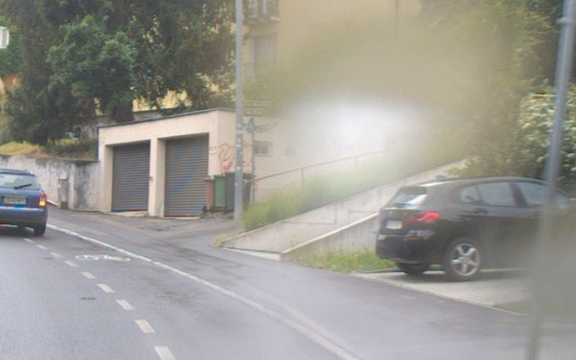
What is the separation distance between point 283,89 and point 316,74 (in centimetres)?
680

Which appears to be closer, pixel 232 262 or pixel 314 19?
pixel 232 262

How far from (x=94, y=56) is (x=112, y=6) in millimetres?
1749

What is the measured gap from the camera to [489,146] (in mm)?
21691

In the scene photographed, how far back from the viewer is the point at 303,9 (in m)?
49.7

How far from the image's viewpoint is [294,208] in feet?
86.7

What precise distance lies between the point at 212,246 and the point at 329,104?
15.6 meters

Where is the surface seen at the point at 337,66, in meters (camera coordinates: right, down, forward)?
(1.99, -4.38, 48.05)

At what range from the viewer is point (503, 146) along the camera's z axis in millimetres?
21711

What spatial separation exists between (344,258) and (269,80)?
75.1ft

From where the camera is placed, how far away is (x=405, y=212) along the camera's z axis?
17421mm

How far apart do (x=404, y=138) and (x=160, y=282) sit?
49.3ft

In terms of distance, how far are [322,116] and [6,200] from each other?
17.9 meters

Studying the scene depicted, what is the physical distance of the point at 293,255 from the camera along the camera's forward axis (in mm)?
22179

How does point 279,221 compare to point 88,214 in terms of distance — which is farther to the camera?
point 88,214

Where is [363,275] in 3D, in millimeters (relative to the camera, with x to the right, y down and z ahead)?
(1153, 1399, 18312)

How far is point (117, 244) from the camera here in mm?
25038

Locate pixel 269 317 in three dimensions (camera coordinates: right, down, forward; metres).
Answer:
(-0.21, 1.47, 13.27)

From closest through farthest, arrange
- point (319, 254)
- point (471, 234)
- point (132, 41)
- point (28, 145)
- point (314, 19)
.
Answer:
point (471, 234) → point (319, 254) → point (132, 41) → point (314, 19) → point (28, 145)

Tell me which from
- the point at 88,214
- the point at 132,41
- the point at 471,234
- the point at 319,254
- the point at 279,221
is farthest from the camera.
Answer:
the point at 132,41

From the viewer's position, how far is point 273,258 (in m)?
22.7

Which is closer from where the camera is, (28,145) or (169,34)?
(169,34)

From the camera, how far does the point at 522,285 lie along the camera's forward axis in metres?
16.1
